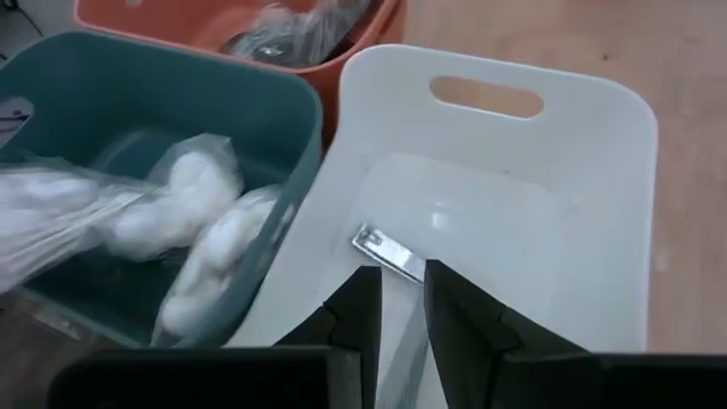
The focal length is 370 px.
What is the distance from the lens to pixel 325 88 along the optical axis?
0.614ft

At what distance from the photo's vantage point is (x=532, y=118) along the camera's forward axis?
18.6cm

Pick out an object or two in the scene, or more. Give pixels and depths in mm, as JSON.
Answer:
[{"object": "teal tray", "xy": [68, 80], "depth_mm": 232}]

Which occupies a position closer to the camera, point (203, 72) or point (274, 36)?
point (203, 72)

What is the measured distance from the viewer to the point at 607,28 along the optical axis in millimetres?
283

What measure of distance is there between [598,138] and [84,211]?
249mm

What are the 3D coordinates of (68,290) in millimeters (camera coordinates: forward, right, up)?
(208, -170, -47)

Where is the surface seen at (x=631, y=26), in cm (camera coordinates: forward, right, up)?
(28.1, 20.5, 14.1)

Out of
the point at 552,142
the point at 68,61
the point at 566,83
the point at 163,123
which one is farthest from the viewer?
the point at 163,123

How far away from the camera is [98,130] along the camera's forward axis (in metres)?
0.257

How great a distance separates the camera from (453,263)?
8.23 inches

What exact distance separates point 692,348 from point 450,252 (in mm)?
124

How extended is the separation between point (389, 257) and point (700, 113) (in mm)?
228

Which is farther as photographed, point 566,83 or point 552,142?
point 552,142

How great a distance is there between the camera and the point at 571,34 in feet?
0.931

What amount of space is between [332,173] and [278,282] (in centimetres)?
6.2

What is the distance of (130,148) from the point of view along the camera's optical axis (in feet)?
0.883

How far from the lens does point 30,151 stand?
229mm
